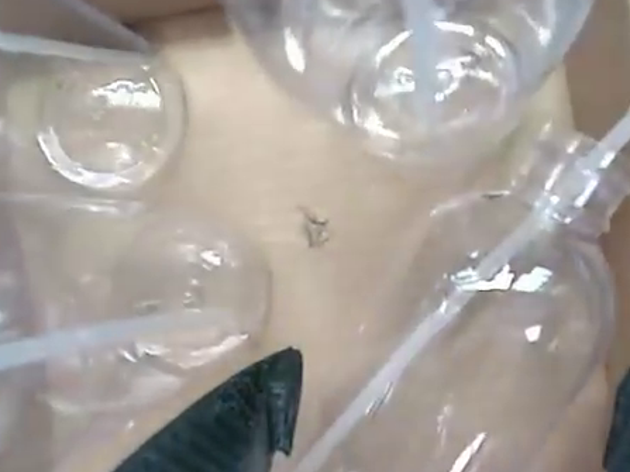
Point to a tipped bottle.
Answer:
(512, 320)

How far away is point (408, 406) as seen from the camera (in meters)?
0.15

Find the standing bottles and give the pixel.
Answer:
(406, 38)

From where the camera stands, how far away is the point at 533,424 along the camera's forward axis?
14.3 centimetres

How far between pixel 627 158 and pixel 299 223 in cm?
7.6

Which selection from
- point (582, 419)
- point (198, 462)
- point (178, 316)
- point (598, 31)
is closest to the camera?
point (198, 462)

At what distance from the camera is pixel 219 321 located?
159mm

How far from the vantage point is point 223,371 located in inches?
6.31

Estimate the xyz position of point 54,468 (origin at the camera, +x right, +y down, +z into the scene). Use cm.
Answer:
(-6.7, 6.0, 16.8)

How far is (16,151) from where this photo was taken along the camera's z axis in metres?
0.17

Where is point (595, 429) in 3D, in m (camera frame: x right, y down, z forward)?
(0.063, 0.044, 0.140)

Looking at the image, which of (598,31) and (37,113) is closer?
(598,31)

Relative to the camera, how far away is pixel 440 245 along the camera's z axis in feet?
0.48

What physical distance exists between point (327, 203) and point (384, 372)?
4.3cm

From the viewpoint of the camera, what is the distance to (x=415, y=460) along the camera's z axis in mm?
149

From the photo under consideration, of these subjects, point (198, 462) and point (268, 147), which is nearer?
point (198, 462)

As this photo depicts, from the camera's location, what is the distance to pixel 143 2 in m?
0.15

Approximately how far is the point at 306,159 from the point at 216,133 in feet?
0.08

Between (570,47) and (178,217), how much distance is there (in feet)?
0.33
